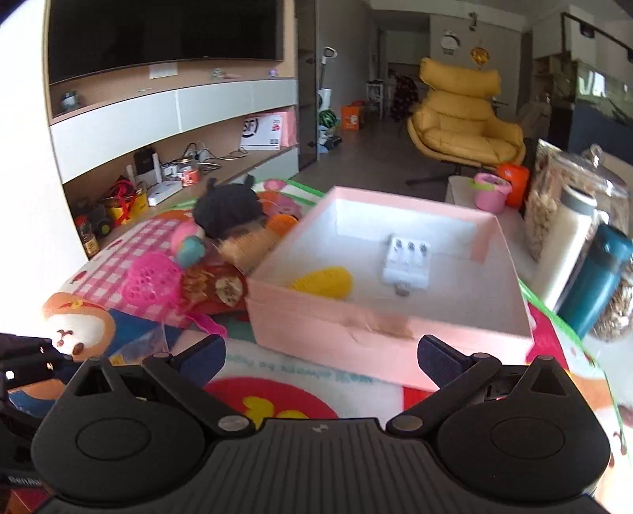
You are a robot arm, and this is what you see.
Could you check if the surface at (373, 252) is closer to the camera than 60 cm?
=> Yes.
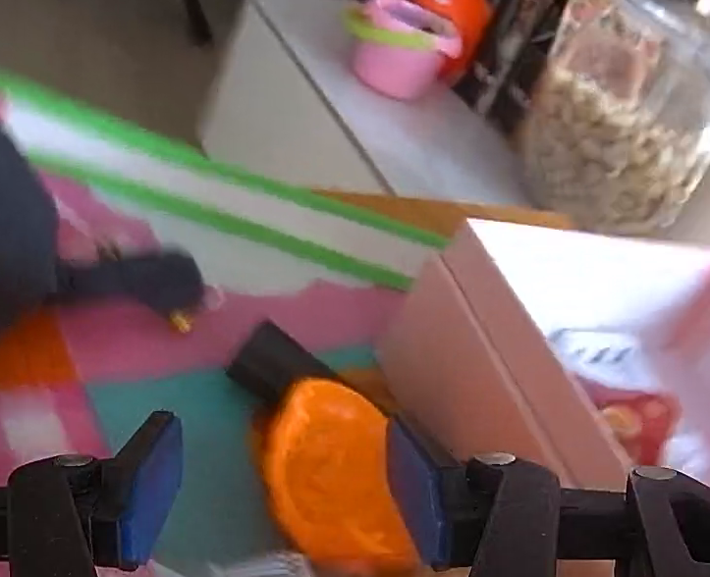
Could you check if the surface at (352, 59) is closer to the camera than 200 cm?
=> Yes.
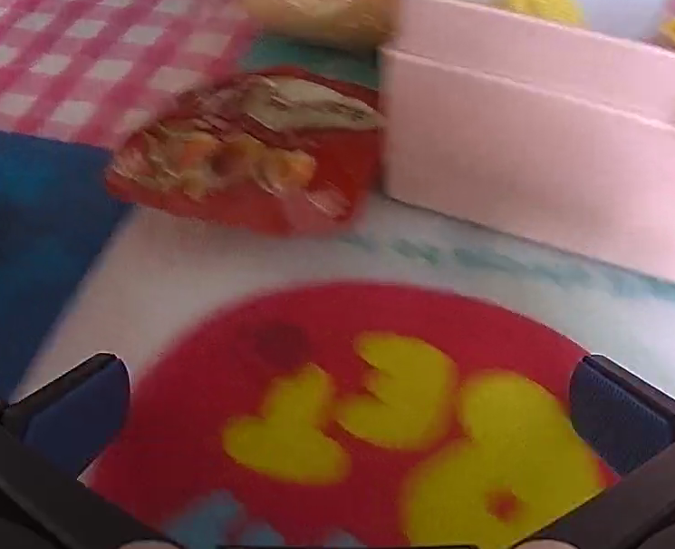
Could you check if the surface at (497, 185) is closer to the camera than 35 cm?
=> Yes.
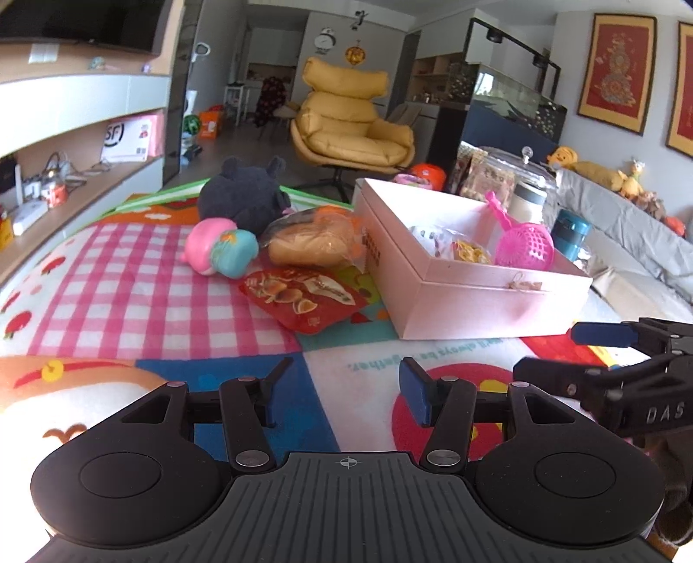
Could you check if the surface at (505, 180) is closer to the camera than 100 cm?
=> Yes.
